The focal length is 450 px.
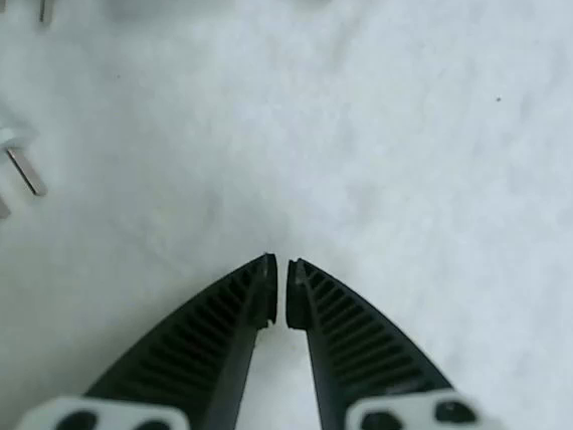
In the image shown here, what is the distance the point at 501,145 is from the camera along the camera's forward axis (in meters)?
0.161

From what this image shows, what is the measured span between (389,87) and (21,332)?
0.477ft

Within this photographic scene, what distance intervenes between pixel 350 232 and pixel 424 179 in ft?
0.109

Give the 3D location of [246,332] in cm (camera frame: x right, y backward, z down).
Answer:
(-1.0, -11.0, 2.8)

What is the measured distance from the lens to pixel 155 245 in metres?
0.150

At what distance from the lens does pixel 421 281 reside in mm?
159

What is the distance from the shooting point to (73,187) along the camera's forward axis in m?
0.148

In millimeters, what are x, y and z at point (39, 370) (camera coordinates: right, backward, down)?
(-77, -146, 49)

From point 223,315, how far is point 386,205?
76 millimetres

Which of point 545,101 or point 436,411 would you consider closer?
point 436,411

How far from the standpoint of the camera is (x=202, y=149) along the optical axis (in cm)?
15.2

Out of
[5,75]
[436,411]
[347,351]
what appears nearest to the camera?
[436,411]

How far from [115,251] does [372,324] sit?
8.8 cm

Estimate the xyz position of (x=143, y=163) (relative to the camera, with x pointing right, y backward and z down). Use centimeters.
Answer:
(-4.7, -15.1, -1.7)

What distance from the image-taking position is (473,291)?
160mm

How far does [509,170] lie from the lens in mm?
161

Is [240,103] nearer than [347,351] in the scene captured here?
No

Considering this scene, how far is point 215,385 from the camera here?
0.283 ft

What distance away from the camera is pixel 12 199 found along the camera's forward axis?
0.480 feet

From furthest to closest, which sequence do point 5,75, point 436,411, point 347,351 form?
point 5,75
point 347,351
point 436,411

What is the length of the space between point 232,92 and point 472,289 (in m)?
0.109

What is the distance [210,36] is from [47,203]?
0.248ft
